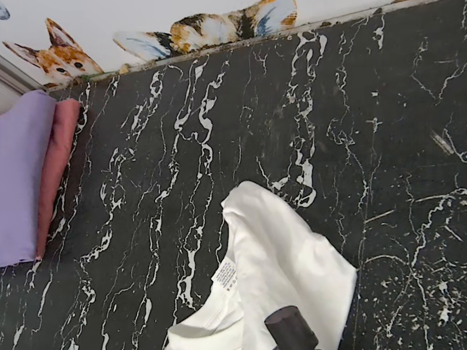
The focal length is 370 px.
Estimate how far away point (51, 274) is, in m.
0.551
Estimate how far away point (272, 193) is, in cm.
40.5
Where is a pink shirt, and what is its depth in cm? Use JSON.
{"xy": [58, 161], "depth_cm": 57.5}
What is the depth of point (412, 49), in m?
0.386
